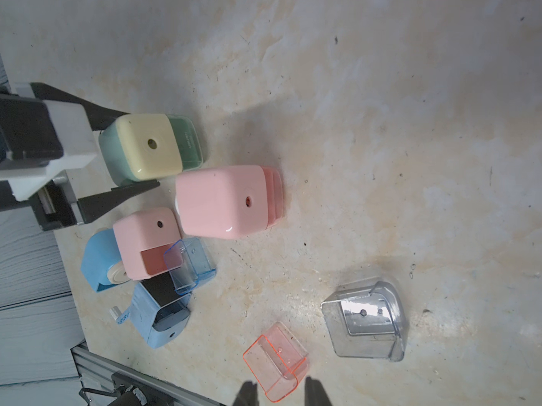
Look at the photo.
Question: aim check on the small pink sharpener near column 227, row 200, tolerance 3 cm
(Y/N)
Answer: N

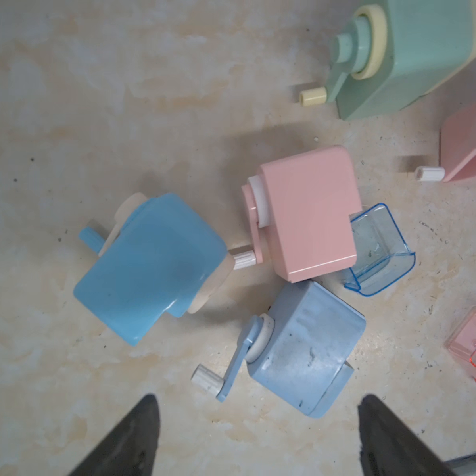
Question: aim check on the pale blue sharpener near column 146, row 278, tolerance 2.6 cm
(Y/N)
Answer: N

